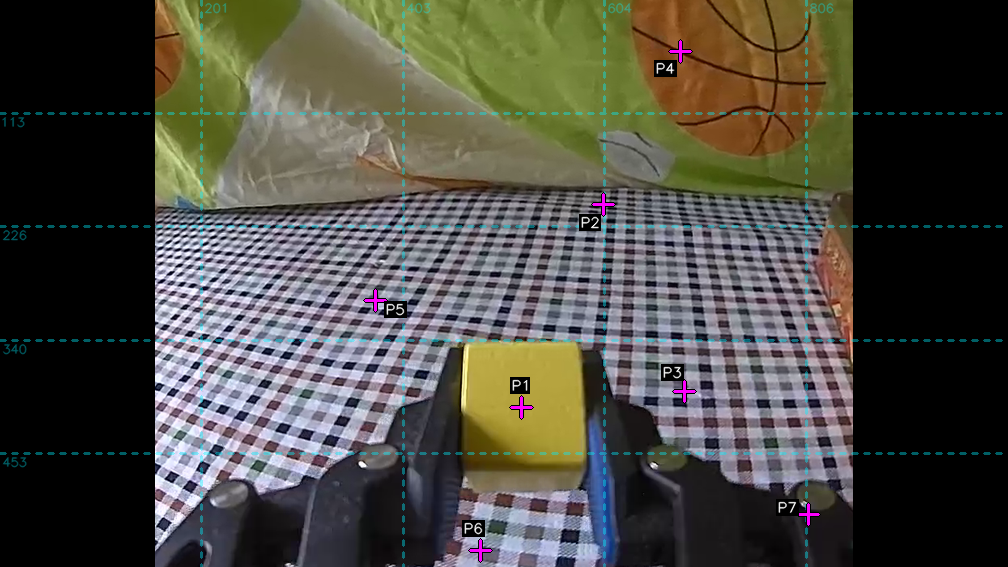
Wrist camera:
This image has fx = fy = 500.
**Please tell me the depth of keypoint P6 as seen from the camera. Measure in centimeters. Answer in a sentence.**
Relative to the camera, keypoint P6 sits at a depth of 16.4 cm.

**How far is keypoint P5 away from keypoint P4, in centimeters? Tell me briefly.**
Straight-line distance, keypoint P5 to keypoint P4: 26.1 cm.

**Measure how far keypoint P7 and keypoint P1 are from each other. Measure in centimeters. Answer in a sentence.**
Taking depth into account, keypoint P7 and keypoint P1 are 5.7 cm apart.

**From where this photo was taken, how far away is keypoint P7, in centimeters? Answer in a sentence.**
The distance between the camera and keypoint P7 comes out to 6.1 cm.

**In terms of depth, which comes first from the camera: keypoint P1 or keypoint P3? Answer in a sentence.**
Measured from the camera, the closer of keypoint P1 and keypoint P3 is keypoint P1.

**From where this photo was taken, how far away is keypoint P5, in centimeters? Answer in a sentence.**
In camera coordinates, keypoint P5 has a depth of 30.1 cm.

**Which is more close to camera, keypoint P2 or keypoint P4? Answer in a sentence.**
Of the two, keypoint P2 and keypoint P4, the one nearest the camera is keypoint P4.

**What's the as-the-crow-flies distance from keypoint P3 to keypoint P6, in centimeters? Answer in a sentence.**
The estimated distance from keypoint P6 to keypoint P3 is 12.0 cm.

